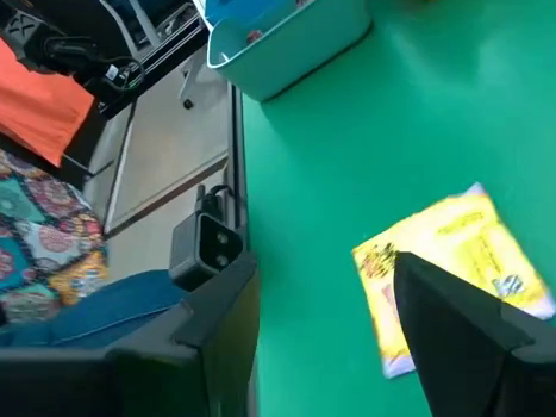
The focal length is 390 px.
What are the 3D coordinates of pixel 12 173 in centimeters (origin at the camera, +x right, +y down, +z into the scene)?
(-143.2, -19.0, 212.8)

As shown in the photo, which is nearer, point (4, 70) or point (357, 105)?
point (357, 105)

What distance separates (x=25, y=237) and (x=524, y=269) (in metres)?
2.23

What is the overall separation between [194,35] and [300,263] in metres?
0.45

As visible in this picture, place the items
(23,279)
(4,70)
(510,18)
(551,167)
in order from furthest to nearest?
(4,70), (23,279), (510,18), (551,167)

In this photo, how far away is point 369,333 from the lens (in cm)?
19.9

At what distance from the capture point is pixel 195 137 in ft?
7.24

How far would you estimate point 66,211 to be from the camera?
2.25 m

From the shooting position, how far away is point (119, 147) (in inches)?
112.35

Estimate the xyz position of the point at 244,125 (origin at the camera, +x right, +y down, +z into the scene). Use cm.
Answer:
(-3.2, -8.2, 38.3)

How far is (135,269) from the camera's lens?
73.96 inches

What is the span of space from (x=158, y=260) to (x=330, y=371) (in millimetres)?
1697

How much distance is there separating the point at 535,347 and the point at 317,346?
6.61 inches

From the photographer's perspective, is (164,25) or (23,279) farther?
(164,25)

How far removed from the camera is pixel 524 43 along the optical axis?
23.2cm

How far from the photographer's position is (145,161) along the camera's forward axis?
245.7 cm

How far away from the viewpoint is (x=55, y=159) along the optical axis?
248.0 centimetres
